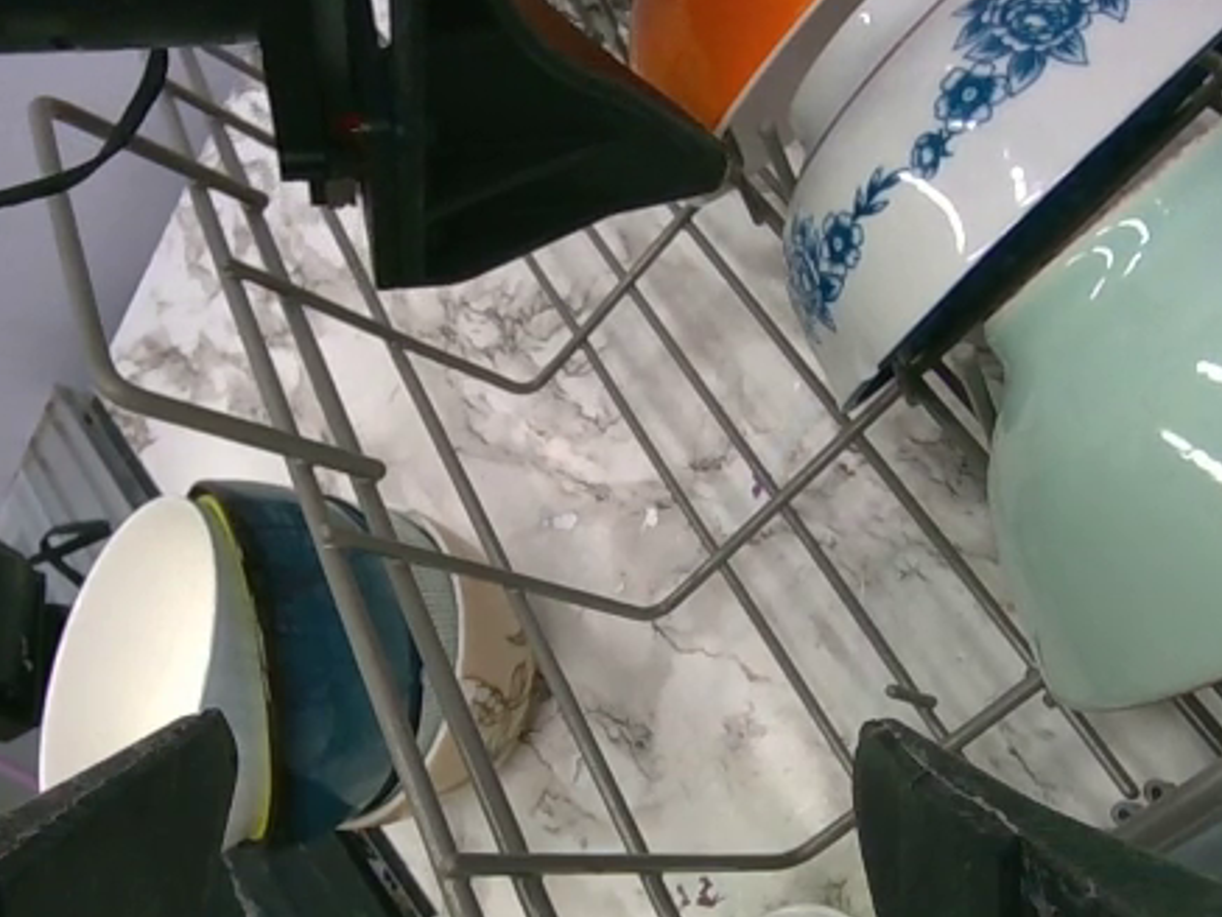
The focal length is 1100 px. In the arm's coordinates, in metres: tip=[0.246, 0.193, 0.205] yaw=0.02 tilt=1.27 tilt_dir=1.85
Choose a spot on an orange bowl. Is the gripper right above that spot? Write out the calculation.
Orange bowl: at (742, 4)
Going straight down, the gripper lands at: (1034, 834)
Offset right in the picture ≈ 0.004 m
Offset up in the picture ≈ 0.174 m
Picture right, in the arm's axes = (cos(yaw), sin(yaw)) = (cos(0.02), sin(0.02)) = (1.000, 0.020)
Picture up, in the arm's axes = (-sin(yaw), cos(yaw)) = (-0.020, 1.000)
Move = offset right × picture right + offset up × picture up = 0.004 × (1.000, 0.020) + 0.174 × (-0.020, 1.000) = (0.001, 0.174) m
New position = tip + move = (0.246, 0.193) + (0.001, 0.174) = (0.247, 0.367) m
Distance to move = √(0.001² + 0.174²) = 0.174 m
Lined up (within 0.02 m)? 0.174 ≥ 0.02, so no
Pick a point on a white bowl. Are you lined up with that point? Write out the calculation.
White bowl: at (1069, 40)
Going straight down, the gripper lands at: (1034, 834)
Offset right in the picture ≈ 0.069 m
Offset up in the picture ≈ 0.120 m
Picture right, in the arm's axes = (cos(yaw), sin(yaw)) = (cos(0.02), sin(0.02)) = (1.000, 0.020)
Picture up, in the arm's axes = (-sin(yaw), cos(yaw)) = (-0.020, 1.000)
Move = offset right × picture right + offset up × picture up = 0.069 × (1.000, 0.020) + 0.120 × (-0.020, 1.000) = (0.067, 0.121) m
New position = tip + move = (0.246, 0.193) + (0.067, 0.121) = (0.313, 0.314) m
Distance to move = √(0.067² + 0.121²) = 0.138 m
Lined up (within 0.02 m)? 0.138 ≥ 0.02, so no
